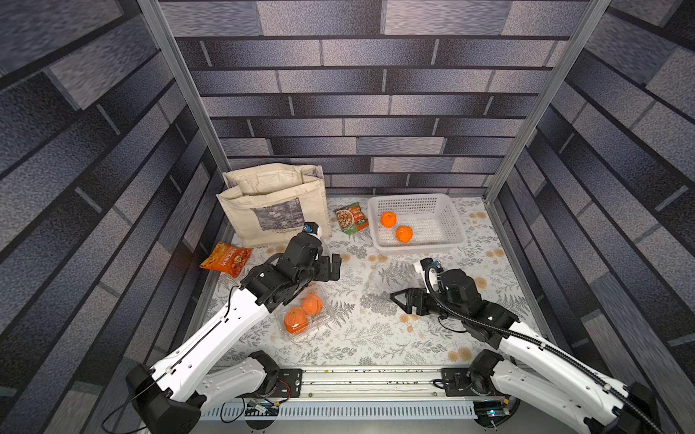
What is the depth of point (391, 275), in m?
0.983
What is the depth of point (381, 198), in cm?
109.9
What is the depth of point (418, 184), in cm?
123.2
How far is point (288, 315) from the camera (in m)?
0.823
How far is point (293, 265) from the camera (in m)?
0.534
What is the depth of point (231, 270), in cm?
95.5
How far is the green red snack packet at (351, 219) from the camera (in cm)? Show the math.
True size ≈ 14.1 cm
Opposite edges: (344, 205), (358, 233)
Size in the image = √((358 - 344)² + (233 - 205)²) = 31 px
Focal length ≈ 260 px
Distance from the camera = focal length · true size / size in the image = 260 · 14.1 / 31 = 118.3 cm
